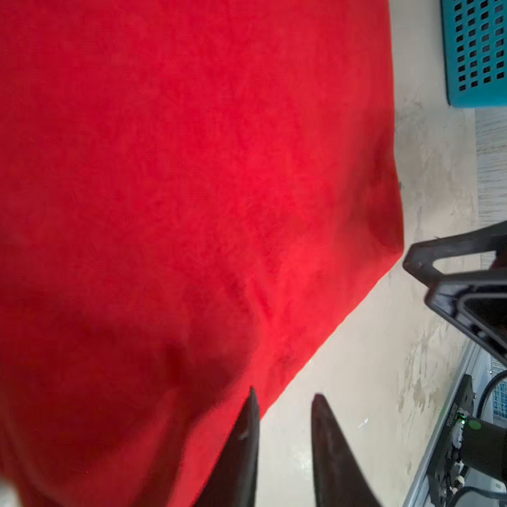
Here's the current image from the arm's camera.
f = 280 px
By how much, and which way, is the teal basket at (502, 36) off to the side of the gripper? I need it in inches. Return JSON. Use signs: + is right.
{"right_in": 9.7}

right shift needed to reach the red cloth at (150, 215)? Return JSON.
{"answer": false}

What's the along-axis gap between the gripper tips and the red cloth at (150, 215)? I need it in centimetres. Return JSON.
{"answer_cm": 2.3}

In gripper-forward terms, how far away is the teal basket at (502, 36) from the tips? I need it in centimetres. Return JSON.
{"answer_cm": 31.3}

